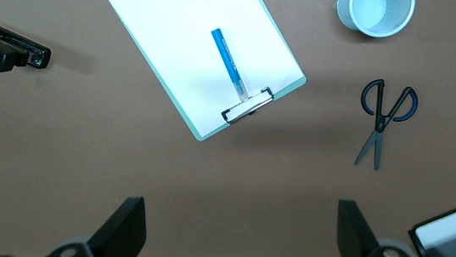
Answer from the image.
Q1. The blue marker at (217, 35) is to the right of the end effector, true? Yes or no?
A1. no

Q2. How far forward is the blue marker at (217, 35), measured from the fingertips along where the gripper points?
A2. 39 centimetres or so.

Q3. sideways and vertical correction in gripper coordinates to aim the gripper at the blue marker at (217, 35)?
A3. Shift 6 centimetres to the left and 10 centimetres up.

